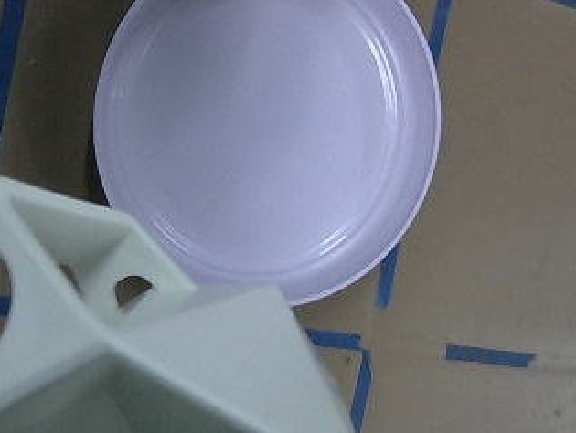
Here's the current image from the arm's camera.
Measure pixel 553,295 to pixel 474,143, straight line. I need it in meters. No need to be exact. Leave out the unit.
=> 0.13
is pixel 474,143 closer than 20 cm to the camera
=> no
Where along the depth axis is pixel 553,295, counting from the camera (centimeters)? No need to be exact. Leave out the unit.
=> 57
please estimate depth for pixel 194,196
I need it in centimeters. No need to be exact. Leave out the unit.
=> 45
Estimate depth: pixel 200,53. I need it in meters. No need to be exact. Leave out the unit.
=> 0.44
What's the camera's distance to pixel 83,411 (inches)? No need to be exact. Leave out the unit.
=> 7
